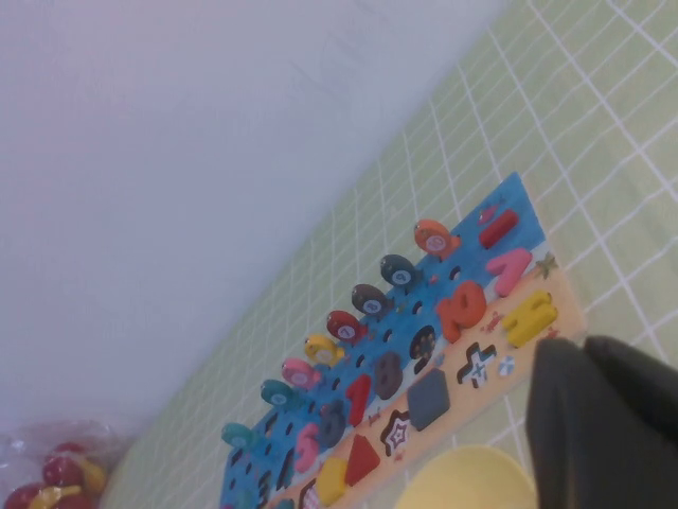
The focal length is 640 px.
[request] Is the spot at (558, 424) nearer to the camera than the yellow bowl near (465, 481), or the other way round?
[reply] The spot at (558, 424).
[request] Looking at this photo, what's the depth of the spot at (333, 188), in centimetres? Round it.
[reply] Around 80 cm.
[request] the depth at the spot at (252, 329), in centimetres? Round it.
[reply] Around 87 cm.
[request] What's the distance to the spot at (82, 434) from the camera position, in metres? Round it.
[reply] Around 1.04 m.
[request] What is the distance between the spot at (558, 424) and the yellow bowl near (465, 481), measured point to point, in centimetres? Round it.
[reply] Around 27 cm.
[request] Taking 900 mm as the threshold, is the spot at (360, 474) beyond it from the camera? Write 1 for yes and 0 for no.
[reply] 0
